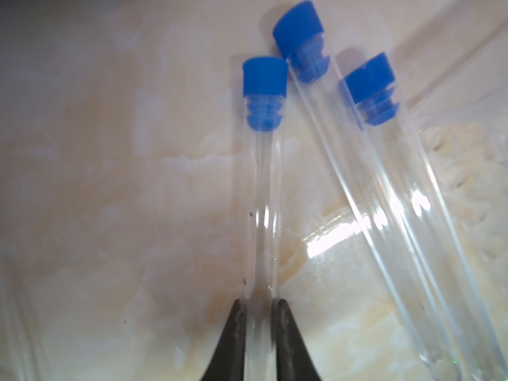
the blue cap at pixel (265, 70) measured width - 0.015 metres
